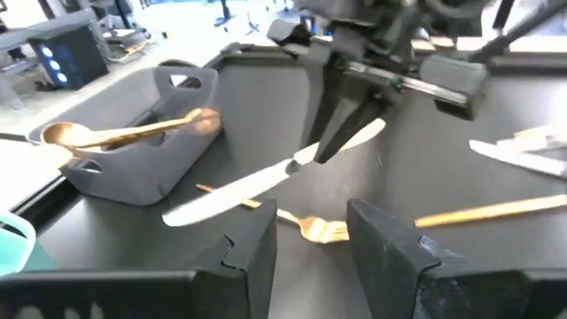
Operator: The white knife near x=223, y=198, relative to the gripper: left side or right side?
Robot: Left.
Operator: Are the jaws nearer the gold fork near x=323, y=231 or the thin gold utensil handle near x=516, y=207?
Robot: The gold fork.
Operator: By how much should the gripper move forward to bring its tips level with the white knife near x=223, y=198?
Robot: 2.4 in.
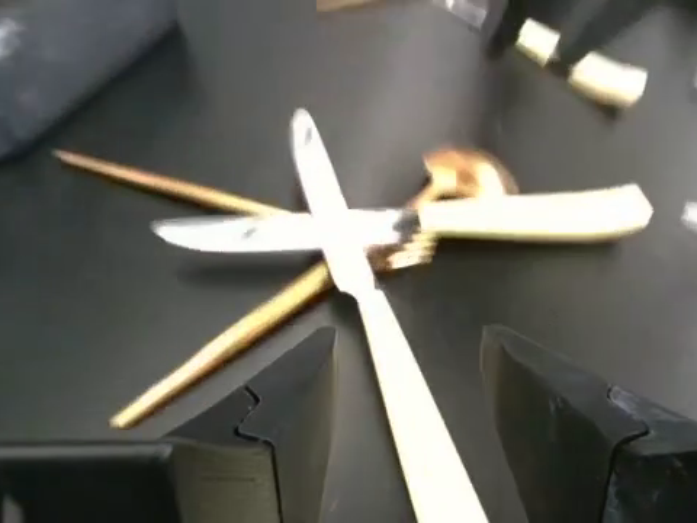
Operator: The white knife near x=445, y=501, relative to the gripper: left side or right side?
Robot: Right.
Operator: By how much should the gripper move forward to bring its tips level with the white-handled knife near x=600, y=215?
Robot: 4.4 in.
